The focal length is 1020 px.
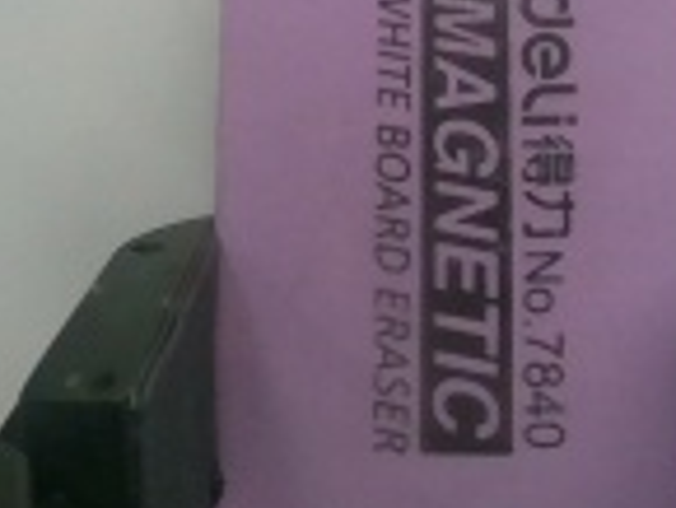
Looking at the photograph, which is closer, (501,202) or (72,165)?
(501,202)

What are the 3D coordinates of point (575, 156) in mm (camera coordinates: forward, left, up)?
(89, -21, 9)

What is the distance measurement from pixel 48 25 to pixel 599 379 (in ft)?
0.355

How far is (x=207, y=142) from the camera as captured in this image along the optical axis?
14.5cm

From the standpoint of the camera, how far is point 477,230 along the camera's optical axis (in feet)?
0.295

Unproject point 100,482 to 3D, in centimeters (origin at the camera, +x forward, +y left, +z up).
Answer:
(6.8, 1.6, -1.5)

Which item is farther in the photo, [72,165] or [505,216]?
[72,165]

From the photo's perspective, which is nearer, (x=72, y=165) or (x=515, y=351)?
(x=515, y=351)

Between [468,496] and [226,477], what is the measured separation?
22 millimetres

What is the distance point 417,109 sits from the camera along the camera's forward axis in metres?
0.091

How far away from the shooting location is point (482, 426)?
0.294ft

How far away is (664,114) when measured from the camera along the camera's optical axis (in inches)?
3.48

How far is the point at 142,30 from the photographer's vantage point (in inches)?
6.00

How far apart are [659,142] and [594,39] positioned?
11mm

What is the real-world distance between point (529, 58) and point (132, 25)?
3.19 inches

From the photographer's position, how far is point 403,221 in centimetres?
9.0

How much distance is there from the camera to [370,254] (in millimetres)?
90

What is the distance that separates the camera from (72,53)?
0.513 feet

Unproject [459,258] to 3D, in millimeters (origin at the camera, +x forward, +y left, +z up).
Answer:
(90, -11, 0)
